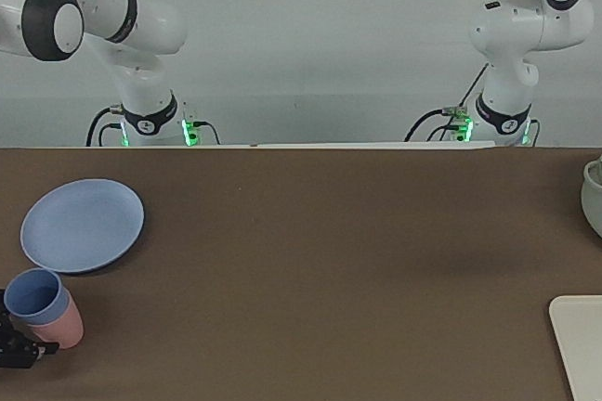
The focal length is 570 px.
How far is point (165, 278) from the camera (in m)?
1.05
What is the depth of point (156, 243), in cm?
109.3
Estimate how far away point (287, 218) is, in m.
1.14
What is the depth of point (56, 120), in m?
1.93
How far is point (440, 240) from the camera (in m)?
1.11
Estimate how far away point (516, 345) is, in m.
0.98
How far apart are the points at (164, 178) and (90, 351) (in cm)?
40.1
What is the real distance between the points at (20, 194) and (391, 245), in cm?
75.2
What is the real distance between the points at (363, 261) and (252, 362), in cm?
28.6
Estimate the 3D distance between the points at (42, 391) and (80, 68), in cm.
121.0
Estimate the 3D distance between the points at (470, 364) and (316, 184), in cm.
48.2
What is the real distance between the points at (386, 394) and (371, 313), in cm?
15.4
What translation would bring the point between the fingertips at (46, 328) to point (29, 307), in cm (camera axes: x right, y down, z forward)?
-3.2, -3.3, 0.5
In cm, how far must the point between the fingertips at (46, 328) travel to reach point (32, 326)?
7.4
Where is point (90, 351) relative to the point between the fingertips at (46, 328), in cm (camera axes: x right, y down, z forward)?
6.3, 4.1, 2.1
